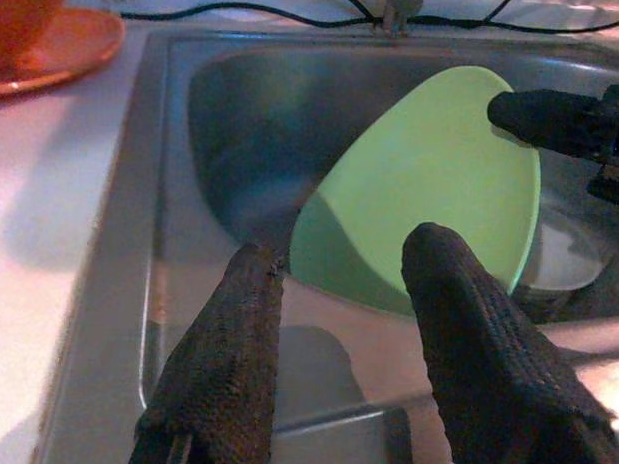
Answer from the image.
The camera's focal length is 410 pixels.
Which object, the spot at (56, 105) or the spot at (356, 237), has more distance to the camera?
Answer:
the spot at (356, 237)
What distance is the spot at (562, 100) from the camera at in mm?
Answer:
~206 mm
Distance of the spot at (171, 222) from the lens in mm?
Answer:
~161 mm
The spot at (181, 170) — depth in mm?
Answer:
~196 mm
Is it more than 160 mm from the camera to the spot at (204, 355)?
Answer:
no
